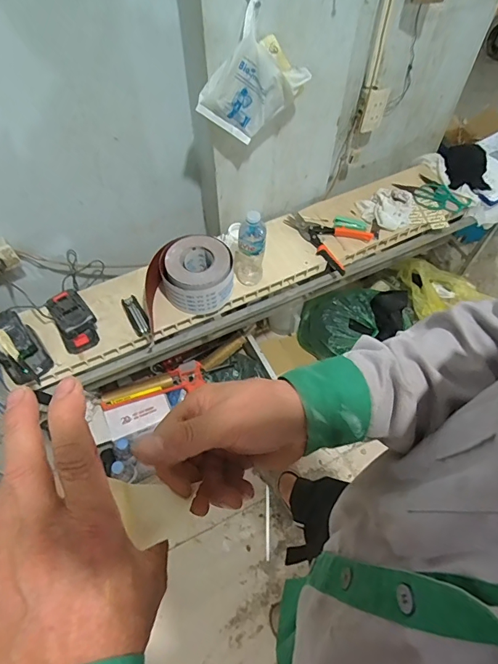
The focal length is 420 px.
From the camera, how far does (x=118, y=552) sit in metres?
0.222

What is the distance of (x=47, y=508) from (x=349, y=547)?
24.2cm

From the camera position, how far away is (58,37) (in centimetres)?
74.2

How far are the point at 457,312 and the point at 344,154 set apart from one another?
1051mm

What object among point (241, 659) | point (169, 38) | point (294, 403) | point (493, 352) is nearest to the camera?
point (294, 403)

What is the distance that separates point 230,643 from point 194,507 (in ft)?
3.492

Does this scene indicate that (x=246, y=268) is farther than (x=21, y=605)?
Yes

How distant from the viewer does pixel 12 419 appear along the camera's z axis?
23.9 centimetres

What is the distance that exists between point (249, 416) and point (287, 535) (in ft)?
3.605

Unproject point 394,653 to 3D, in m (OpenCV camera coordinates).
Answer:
(0.086, 0.191, 0.250)

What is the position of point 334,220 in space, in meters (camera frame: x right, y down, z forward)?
(0.239, -0.309, 1.165)

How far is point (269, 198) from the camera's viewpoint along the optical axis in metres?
1.158

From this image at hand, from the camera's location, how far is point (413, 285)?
1522 millimetres

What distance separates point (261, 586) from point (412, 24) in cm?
152.0

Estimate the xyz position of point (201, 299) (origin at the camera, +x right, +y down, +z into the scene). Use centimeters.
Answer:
(-11.0, -7.6, 96.6)

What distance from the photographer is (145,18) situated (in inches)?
30.58

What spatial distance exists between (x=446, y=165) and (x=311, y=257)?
1.859 ft

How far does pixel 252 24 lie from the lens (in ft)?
2.444

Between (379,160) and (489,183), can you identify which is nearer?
(489,183)

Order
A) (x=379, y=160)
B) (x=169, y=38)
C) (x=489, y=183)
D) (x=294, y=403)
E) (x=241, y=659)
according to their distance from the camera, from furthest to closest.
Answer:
(x=379, y=160)
(x=489, y=183)
(x=241, y=659)
(x=169, y=38)
(x=294, y=403)

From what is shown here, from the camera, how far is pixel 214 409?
0.916 feet

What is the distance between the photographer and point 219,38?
2.480ft

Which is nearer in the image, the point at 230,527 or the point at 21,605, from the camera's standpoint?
the point at 21,605
